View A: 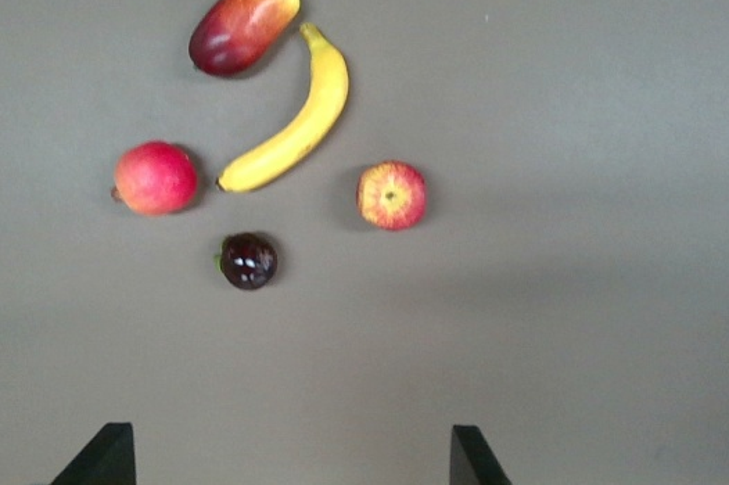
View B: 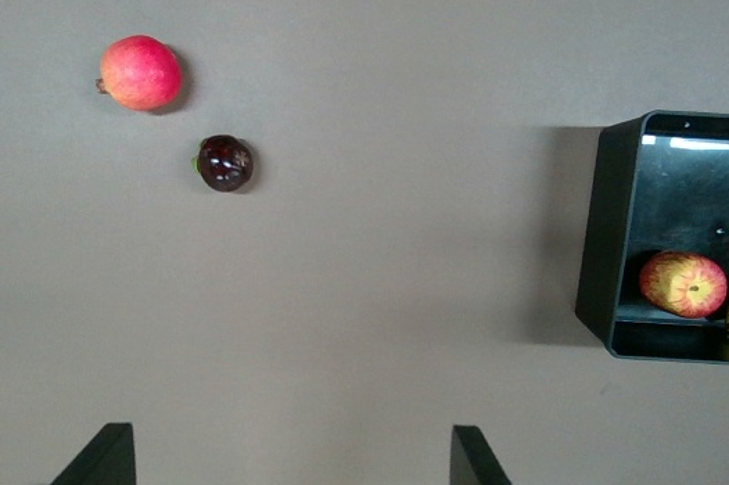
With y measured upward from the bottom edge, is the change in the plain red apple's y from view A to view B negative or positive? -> Positive
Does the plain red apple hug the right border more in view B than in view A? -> No
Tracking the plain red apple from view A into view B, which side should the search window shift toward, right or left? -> Left
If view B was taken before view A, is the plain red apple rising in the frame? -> No
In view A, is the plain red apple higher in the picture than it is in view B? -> No
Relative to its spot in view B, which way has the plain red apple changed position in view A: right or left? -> Right
